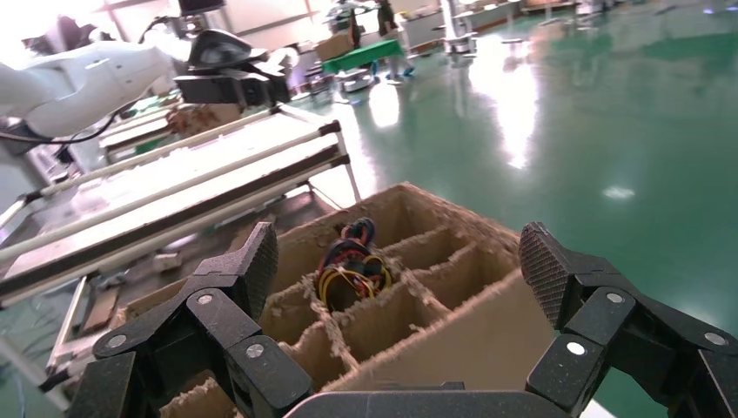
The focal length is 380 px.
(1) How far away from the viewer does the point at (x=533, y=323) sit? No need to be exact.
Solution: 363mm
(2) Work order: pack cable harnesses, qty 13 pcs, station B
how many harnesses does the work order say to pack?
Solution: The work order says 13 pcs.
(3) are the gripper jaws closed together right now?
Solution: No, they're open.
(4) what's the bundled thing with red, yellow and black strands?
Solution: It's a coiled bundle of wires.
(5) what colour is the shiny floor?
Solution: The floor is green.
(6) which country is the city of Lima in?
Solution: Peru
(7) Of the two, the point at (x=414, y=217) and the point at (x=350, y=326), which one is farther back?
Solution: the point at (x=414, y=217)
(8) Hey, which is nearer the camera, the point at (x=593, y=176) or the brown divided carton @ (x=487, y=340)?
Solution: the brown divided carton @ (x=487, y=340)
